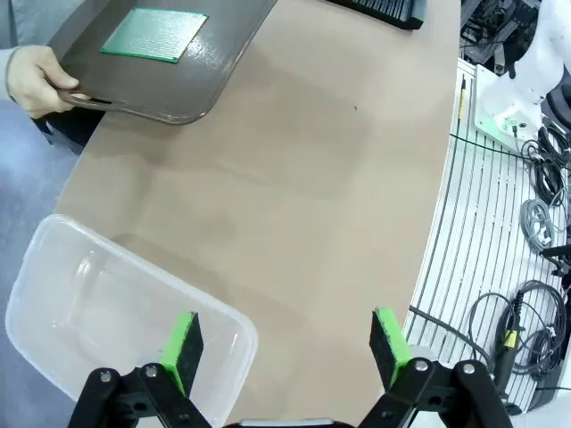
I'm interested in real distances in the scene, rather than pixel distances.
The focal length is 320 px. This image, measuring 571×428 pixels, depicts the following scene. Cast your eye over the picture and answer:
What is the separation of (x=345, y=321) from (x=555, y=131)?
0.938 metres

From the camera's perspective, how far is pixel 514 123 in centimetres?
67.8

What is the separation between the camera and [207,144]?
488 mm

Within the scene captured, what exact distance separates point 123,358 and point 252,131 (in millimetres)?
405

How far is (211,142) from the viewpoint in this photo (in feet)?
1.607

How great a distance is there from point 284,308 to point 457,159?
546 millimetres

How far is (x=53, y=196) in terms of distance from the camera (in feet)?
4.276

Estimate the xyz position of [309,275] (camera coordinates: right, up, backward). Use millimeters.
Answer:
(33, -83, -456)

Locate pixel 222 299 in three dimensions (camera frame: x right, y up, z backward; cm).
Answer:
(-8.9, -11.4, -43.6)

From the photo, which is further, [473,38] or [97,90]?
[473,38]

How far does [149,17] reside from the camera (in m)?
0.318

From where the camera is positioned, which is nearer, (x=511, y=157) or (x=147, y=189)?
(x=147, y=189)

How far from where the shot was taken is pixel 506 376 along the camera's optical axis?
522 mm

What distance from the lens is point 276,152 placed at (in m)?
0.496

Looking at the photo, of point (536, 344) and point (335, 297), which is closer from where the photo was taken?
point (335, 297)

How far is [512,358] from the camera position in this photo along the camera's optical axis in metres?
0.535

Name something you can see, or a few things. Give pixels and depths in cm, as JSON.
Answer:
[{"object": "slatted floor", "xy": [500, 259], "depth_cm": 63.9}]

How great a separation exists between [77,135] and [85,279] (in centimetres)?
35.6
